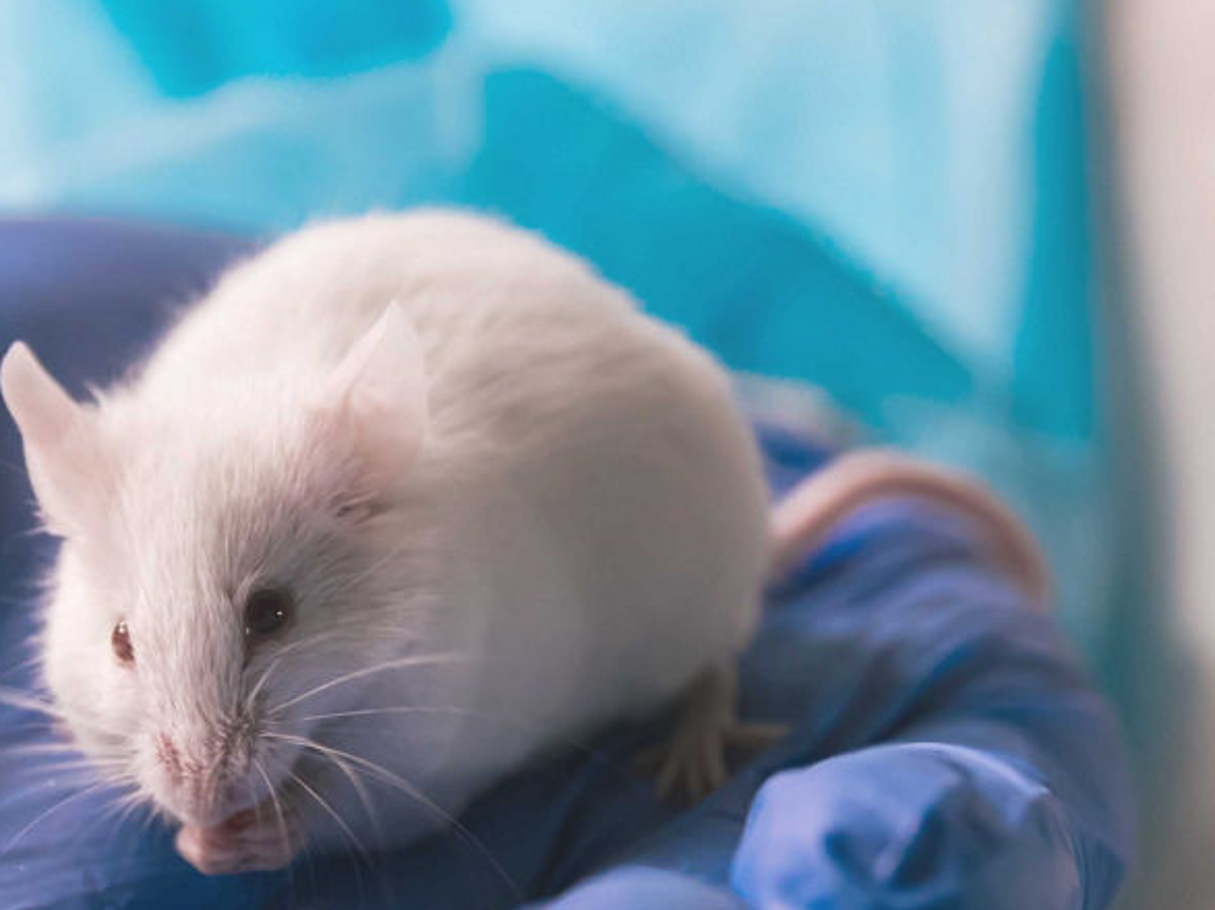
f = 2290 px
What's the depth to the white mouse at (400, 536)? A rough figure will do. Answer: 14 centimeters
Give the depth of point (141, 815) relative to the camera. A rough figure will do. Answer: 14 centimeters
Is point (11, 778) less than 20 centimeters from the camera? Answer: yes
